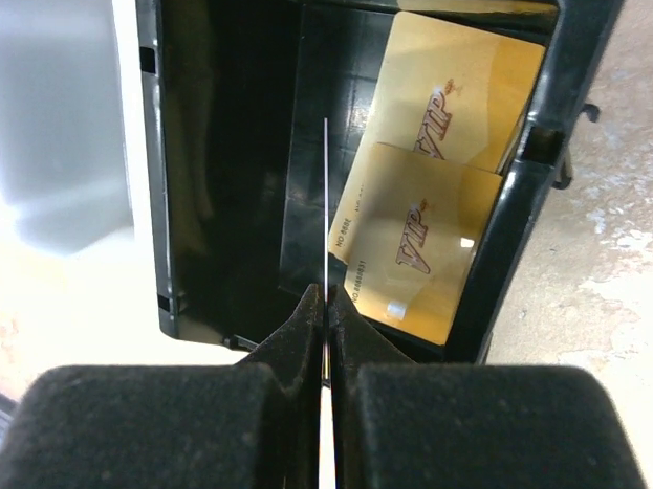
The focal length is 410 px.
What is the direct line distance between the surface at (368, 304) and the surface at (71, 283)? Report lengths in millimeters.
290 mm
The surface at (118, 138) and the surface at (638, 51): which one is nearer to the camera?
the surface at (638, 51)
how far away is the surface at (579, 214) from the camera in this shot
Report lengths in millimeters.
154 mm
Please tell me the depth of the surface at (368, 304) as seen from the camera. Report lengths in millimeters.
201 mm
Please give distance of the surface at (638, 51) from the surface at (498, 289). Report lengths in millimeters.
97 mm
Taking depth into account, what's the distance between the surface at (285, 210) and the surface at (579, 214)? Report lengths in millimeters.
131 mm
